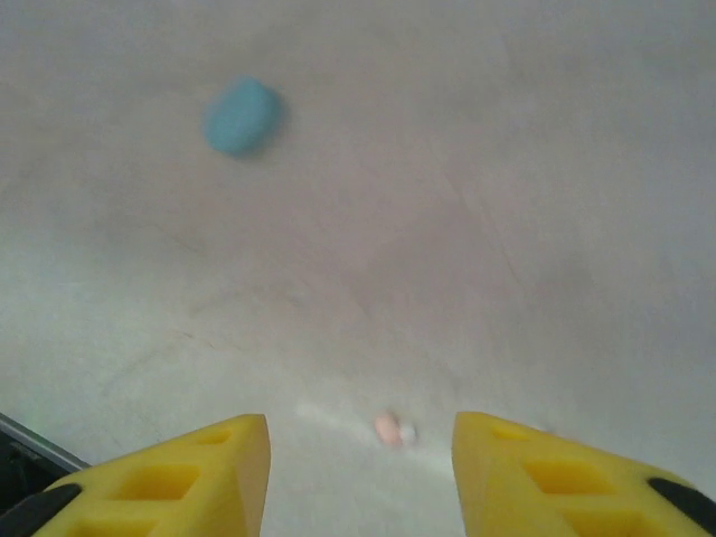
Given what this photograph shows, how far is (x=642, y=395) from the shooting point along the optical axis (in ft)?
0.74

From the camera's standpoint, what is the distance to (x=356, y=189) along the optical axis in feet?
0.97

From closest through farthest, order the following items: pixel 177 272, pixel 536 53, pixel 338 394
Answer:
pixel 536 53
pixel 338 394
pixel 177 272

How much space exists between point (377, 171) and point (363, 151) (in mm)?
18

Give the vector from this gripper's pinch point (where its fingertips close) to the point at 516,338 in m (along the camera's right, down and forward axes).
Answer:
(0.092, 0.004, 0.159)

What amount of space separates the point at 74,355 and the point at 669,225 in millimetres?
484

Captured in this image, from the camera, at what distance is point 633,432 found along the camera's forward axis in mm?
226

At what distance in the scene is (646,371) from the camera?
0.737 ft

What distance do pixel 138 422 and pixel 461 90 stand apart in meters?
0.37

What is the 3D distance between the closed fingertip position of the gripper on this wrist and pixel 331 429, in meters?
0.22

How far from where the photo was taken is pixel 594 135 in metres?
0.24

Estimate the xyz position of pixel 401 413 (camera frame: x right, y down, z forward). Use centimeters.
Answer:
(3.1, 9.1, 28.0)

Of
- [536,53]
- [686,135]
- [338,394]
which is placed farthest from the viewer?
[338,394]

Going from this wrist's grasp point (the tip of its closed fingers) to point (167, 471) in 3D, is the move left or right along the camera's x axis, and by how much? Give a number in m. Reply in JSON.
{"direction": "left", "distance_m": 0.031}

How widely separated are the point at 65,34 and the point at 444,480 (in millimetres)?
524

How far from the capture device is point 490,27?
0.26 metres

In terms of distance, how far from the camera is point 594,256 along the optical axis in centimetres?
23.5

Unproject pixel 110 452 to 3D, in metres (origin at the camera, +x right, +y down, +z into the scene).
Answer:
(-0.221, 0.166, 0.396)

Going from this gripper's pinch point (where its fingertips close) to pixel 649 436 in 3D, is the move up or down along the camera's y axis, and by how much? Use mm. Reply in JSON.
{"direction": "down", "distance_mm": 51}

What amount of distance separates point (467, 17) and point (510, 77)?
4.9 centimetres

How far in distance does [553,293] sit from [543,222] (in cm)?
4.0

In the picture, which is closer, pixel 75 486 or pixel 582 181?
pixel 75 486

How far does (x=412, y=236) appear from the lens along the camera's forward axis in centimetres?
27.8

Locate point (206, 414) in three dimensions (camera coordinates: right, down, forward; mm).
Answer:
(-116, 115, 348)

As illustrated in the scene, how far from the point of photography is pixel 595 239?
9.26 inches

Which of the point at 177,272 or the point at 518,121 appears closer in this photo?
the point at 518,121

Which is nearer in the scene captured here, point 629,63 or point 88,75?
point 629,63
